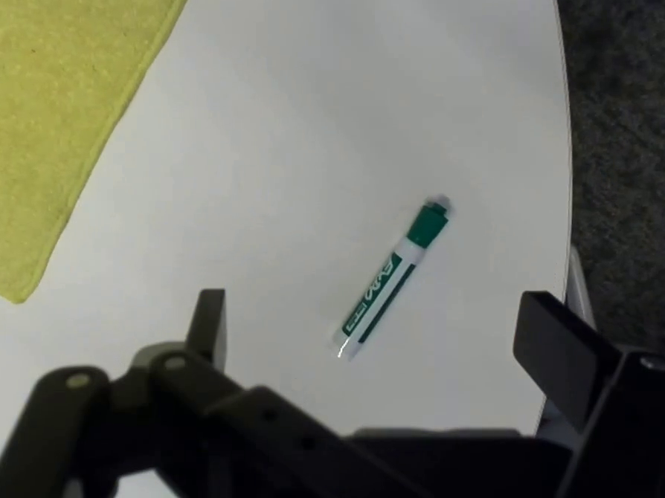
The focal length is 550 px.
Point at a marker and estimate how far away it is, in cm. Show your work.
Position in the image: (387, 286)
Edges: (337, 356), (445, 197)
Span in the image = sqrt((445 - 337)**2 + (356 - 197)**2) = 192 px
Physical span ~ 12.9 cm
Depth = focal length * physical span / span in the image = 550 * 12.9 / 192 = 37.0 cm
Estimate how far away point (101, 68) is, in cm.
33.4
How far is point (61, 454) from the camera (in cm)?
8.6
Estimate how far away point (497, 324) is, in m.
0.374
